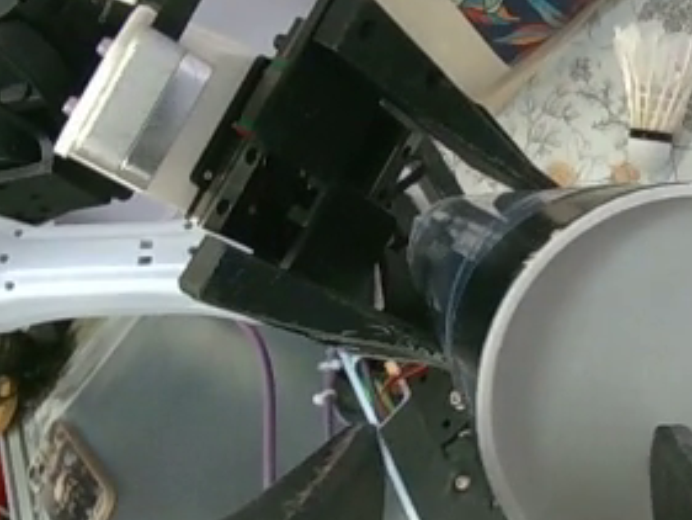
Find the distance between pixel (195,176) and the camera. -> That's 339 mm.
Find the distance between pixel (70,6) and the camera. -> That's 361 mm.
Find the distance between pixel (341,304) and the camera. -> That's 353 mm.
Find the distance between pixel (112,513) and the camera. -> That's 912 mm.
Find the distance between pixel (97,161) and the camera. -> That's 293 mm.
Find the distance between pixel (543,33) and the camera. -> That's 645 mm.
